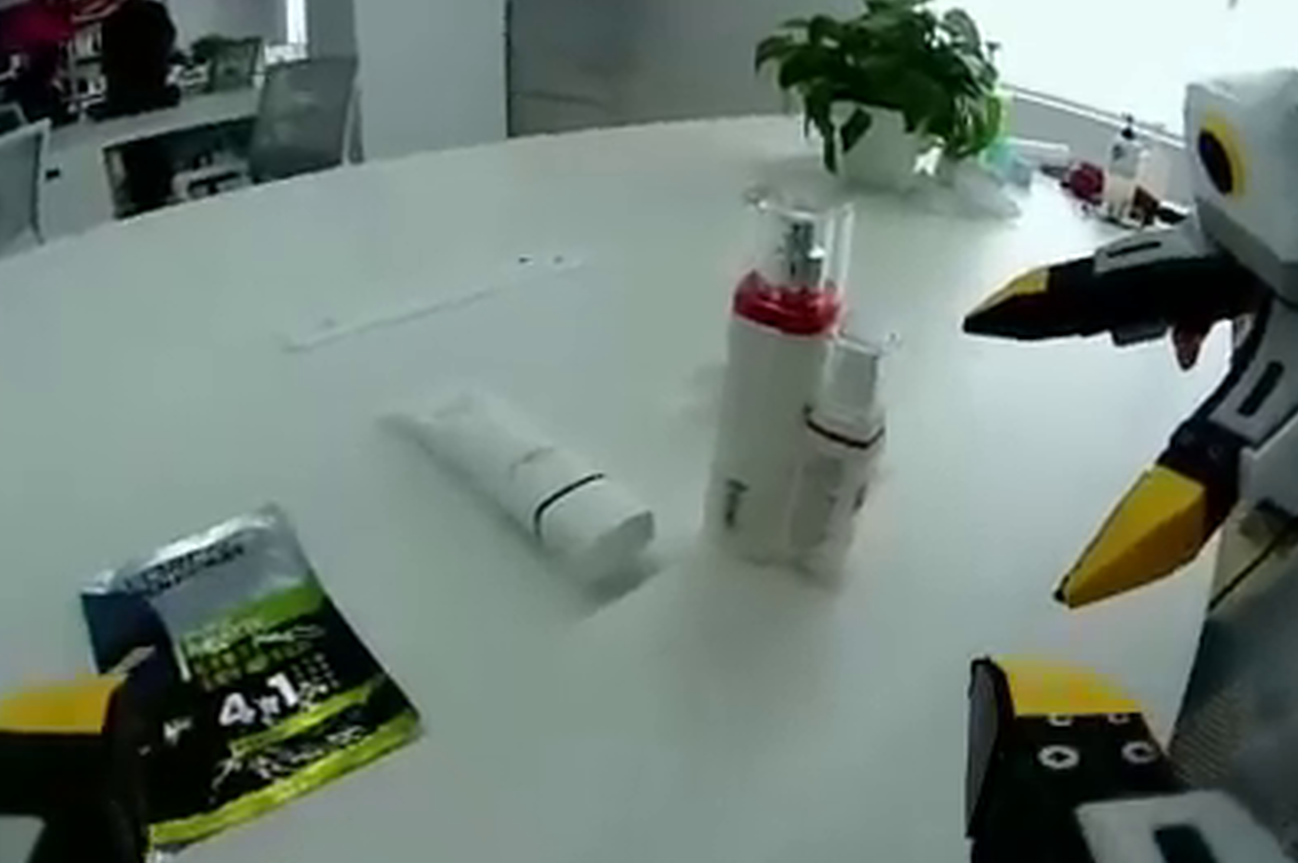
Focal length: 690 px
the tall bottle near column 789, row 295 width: 0.038 m
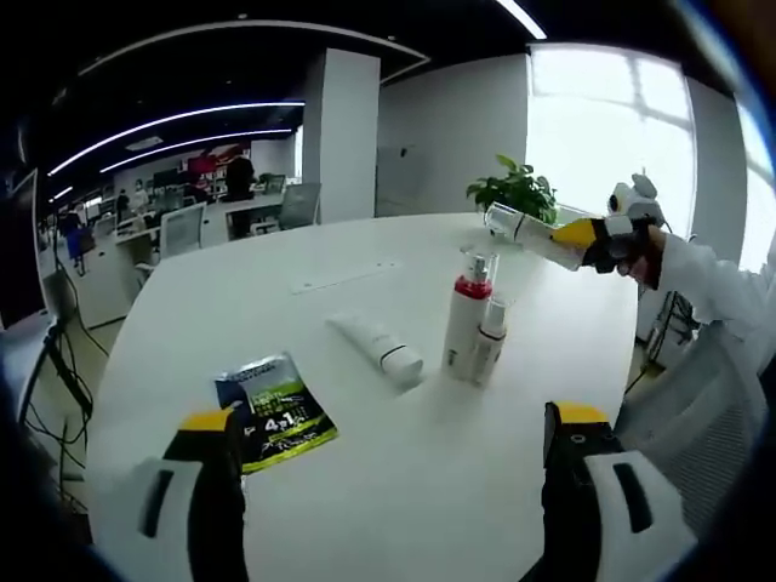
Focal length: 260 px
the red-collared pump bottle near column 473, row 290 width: 0.037 m
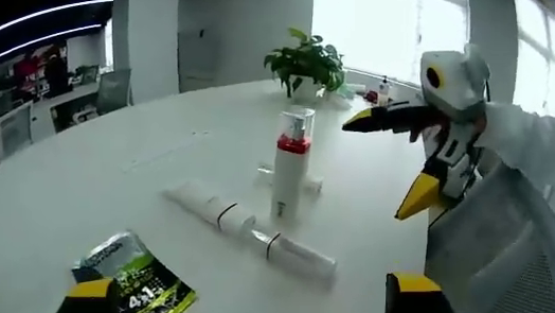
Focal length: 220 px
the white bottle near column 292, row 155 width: 0.041 m
